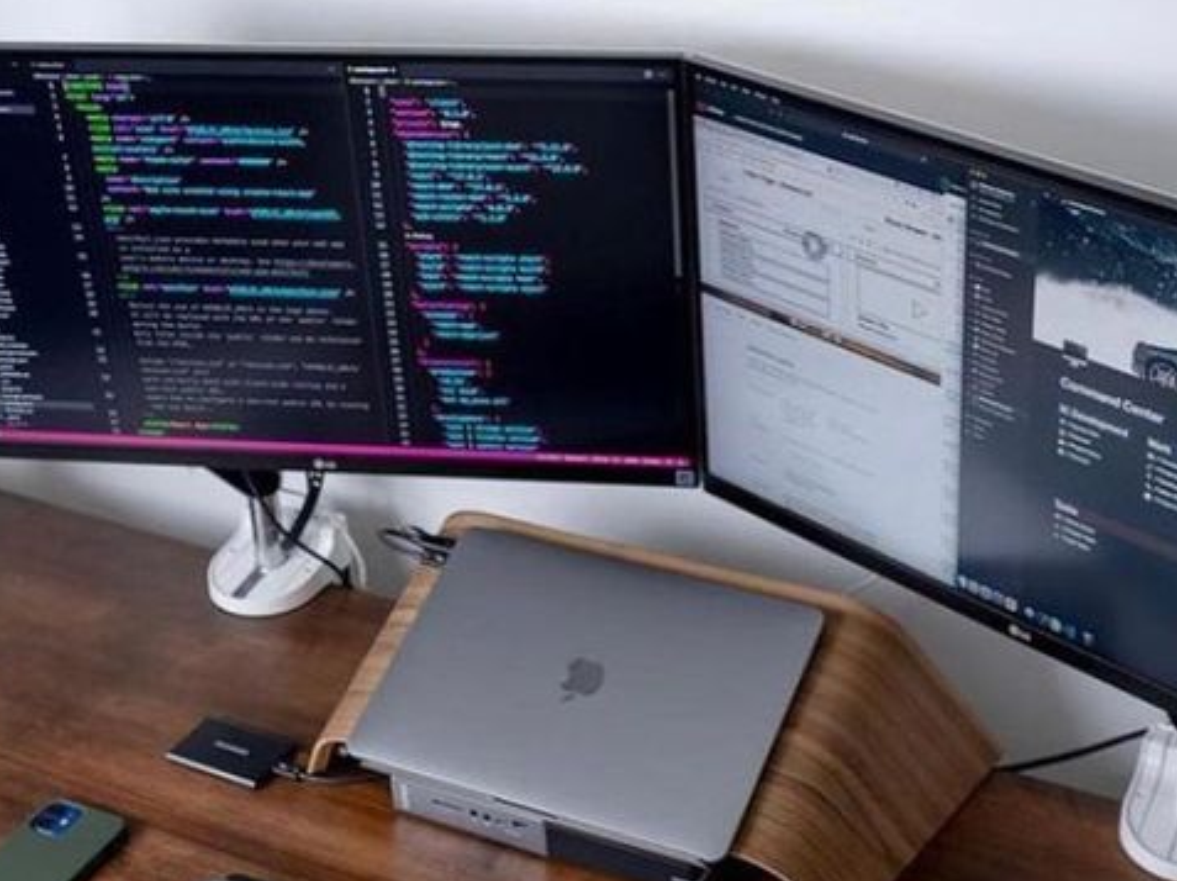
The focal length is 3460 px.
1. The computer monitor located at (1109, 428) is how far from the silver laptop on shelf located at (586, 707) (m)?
0.42
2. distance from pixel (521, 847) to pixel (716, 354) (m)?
0.36
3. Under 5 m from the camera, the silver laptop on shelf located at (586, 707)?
yes
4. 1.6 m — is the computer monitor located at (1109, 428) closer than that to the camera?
no
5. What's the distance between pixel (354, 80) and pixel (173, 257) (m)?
0.20
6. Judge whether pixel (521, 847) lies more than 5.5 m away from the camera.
no
